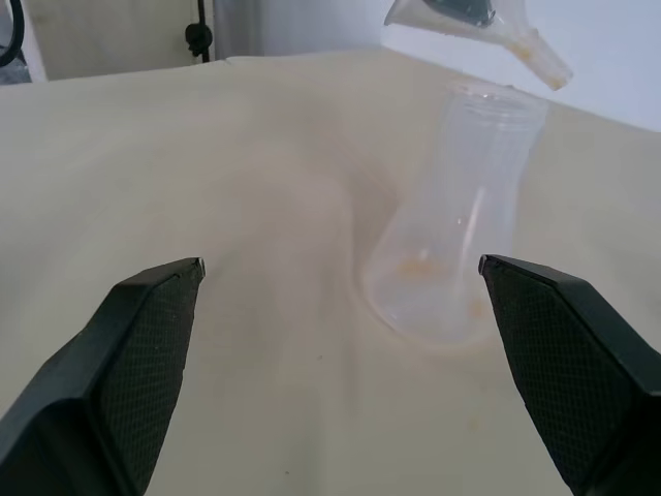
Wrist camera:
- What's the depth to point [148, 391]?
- 6.8 cm.
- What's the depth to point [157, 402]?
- 7.1 cm.
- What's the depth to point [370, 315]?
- 21.8 cm.
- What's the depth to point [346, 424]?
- 16.6 cm.
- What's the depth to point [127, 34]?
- 84.4 cm.
